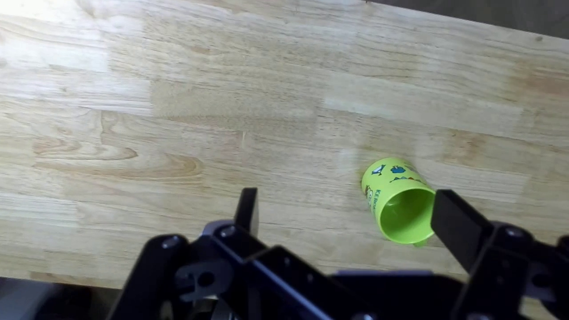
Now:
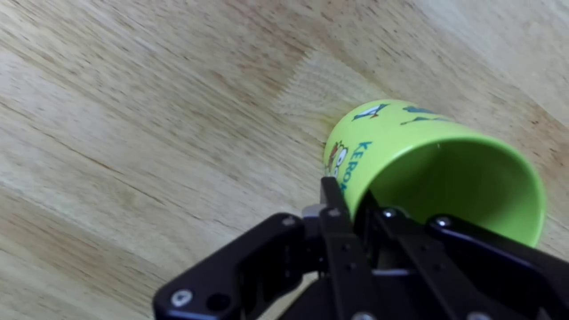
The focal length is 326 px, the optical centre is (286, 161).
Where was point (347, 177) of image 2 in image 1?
[374, 204]
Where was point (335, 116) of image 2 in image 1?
[362, 168]
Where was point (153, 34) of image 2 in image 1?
[277, 169]
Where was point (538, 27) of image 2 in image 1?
[434, 101]
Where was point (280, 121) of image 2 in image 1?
[339, 179]
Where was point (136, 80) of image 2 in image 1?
[276, 187]
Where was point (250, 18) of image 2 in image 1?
[312, 149]
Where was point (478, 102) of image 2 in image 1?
[422, 138]
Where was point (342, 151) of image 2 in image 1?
[370, 191]
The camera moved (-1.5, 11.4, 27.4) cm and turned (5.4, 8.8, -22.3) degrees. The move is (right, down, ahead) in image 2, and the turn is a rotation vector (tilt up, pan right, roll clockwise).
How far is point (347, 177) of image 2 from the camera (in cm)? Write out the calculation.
Match in image 1: (374, 204)
Lens distortion: small
Without the rotation = (374, 204) rotated by (-5.4, -8.8, 22.3) degrees = (296, 254)
Parallax in y = 254 - 177 = 77 px
Pixels from centre = 254 - 161 = 93 px
Depth = (focal length * move down - pixels from centre * move ahead) / parallax = (326 * 11.4 - 93 * 27.4) / 77 = (3716.4 - 2548.2) / 77 = 1168.2 / 77 = 15.2 cm
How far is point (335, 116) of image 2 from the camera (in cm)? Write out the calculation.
Match in image 1: (362, 168)
Lens distortion: small
Without the rotation = (362, 168) rotated by (-5.4, -8.8, 22.3) degrees = (298, 216)
Parallax in y = 216 - 116 = 100 px
Pixels from centre = 216 - 161 = 55 px
Depth = (focal length * move down - pixels from centre * move ahead) / parallax = (326 * 11.4 - 55 * 27.4) / 100 = (3716.4 - 1507) / 100 = 2209.4 / 100 = 22.1 cm
